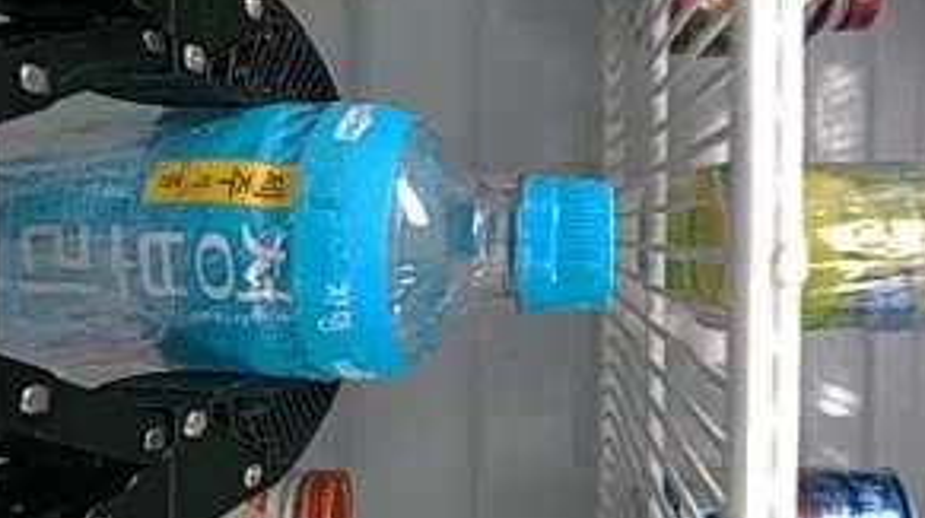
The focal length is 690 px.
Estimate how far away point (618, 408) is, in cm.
44.1
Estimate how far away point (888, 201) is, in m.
0.21
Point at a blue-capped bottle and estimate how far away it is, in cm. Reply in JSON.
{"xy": [268, 239], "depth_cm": 14.3}
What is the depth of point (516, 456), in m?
0.50
